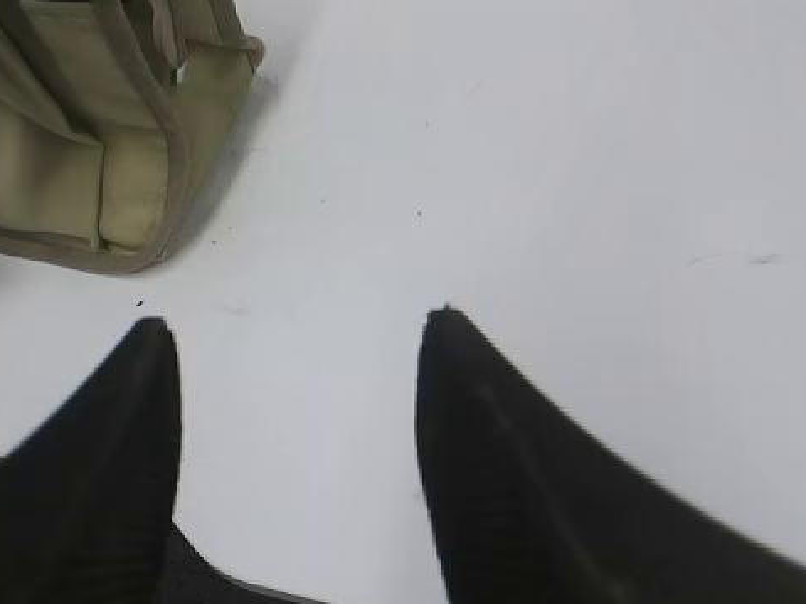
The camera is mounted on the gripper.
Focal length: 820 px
Query: How far is the bag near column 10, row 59 displaced sideways from the gripper fingers? Roughly is fine. Reply in plain English.
Result: Should be 4 in left.
Query: How far ahead of the fingertips, in the direction they point, is the bag? Roughly is fine. Reply in plain English.
Result: It's 8 in.
